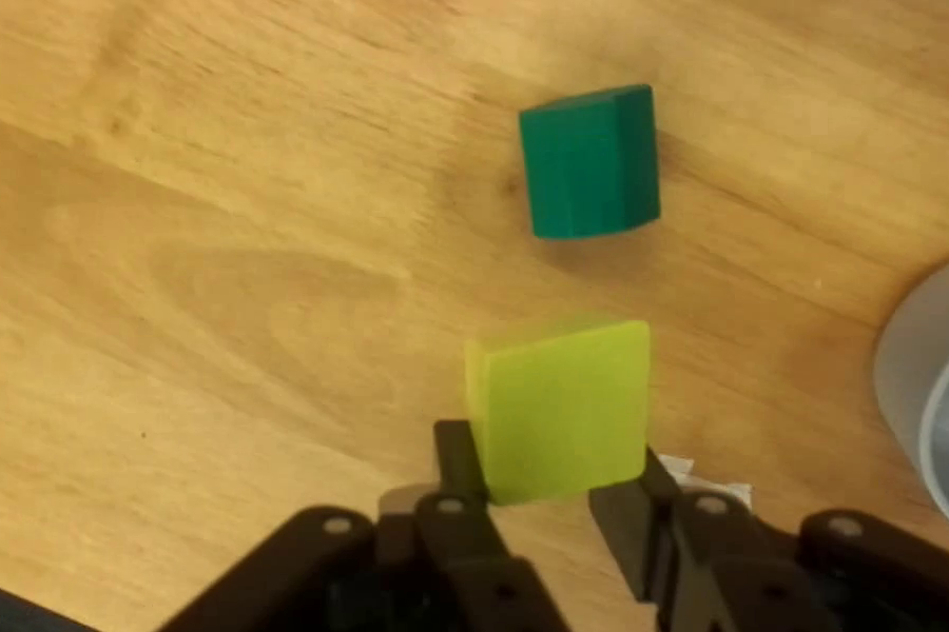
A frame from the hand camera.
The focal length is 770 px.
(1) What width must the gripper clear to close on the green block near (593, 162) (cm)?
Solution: The green block near (593, 162) has a width of 3.8 cm.
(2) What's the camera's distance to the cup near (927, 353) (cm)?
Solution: The cup near (927, 353) sits 21.3 cm from the camera.
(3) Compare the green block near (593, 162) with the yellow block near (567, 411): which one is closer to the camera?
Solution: Weighing the green block near (593, 162) against the yellow block near (567, 411) for camera distance, the nearer is the yellow block.
